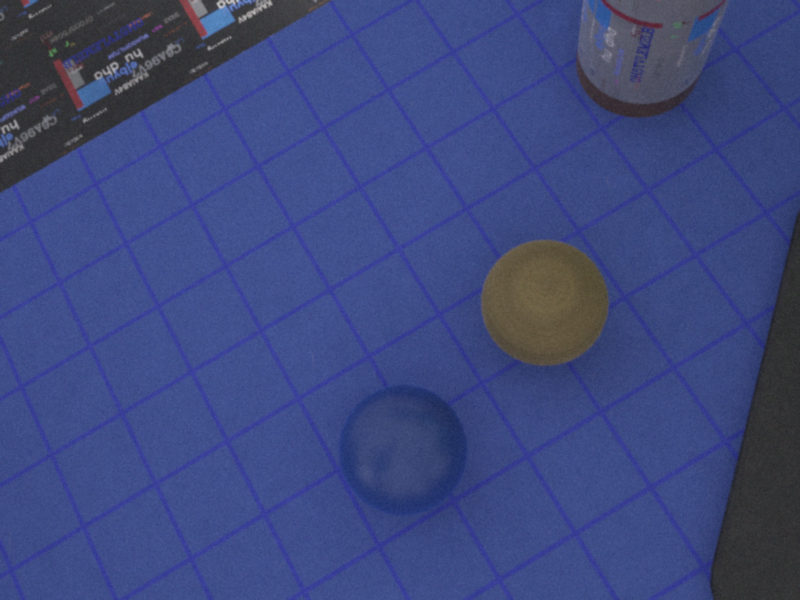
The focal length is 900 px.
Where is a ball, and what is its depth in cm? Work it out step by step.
Location: (403, 450)
Opposite edges: (403, 385), (403, 514)
Size in pixels = 514 - 385 = 129 px
True size ≈ 5.4 cm
Distance = focal length × true size / size in pixels = 900 × 5.4 / 129 = 37.7 cm
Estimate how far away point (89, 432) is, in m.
0.444
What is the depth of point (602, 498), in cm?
40.6
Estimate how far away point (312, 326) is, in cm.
44.5
